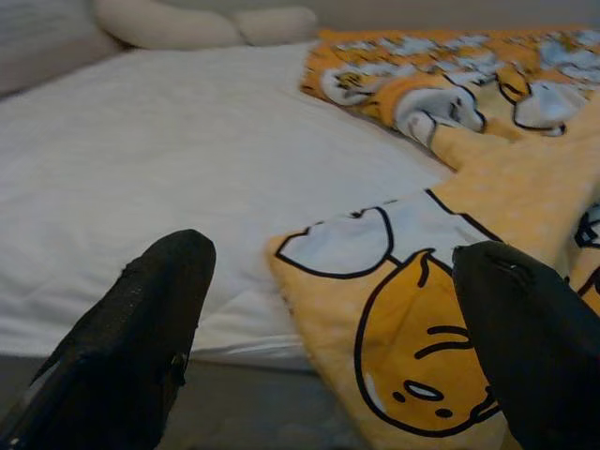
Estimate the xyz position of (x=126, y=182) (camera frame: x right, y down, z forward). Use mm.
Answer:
(-240, -60, 525)

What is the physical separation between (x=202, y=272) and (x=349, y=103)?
615mm

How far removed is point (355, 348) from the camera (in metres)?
0.313

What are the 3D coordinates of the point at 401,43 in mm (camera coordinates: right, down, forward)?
(278, -512, 1075)

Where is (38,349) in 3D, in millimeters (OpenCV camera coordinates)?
(-269, 126, 393)

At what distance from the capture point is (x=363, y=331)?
0.312m

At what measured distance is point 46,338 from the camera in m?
0.401

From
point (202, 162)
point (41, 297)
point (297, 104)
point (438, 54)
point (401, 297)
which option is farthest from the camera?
point (438, 54)

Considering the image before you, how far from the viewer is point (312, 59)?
0.987 metres

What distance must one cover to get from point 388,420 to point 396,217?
0.592ft

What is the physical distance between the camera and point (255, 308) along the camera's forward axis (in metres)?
0.364

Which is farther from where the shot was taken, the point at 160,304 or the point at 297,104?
the point at 297,104

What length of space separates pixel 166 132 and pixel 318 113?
267mm

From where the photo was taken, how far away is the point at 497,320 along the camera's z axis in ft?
0.264

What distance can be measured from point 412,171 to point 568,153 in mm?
166

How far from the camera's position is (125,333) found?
2.37 inches

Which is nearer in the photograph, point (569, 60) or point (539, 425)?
point (539, 425)

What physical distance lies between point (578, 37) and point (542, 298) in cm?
129.7

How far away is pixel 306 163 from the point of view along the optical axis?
0.536 m

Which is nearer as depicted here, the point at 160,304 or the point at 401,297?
the point at 160,304

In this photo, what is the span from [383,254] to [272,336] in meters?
0.125

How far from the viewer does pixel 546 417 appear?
67 millimetres

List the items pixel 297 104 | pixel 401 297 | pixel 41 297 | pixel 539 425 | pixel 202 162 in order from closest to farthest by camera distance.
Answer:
pixel 539 425
pixel 401 297
pixel 41 297
pixel 202 162
pixel 297 104
